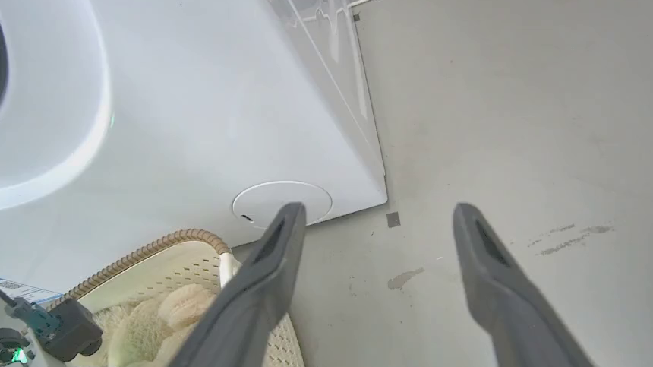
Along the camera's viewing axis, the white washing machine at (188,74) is 280 millimetres out.
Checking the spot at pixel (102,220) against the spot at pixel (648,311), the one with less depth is the spot at pixel (648,311).
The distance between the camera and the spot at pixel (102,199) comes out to 399 millimetres.
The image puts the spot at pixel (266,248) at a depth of 93 millimetres.
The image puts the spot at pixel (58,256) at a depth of 498 millimetres.
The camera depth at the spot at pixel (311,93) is 302 millimetres.
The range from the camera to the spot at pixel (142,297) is 456 millimetres.
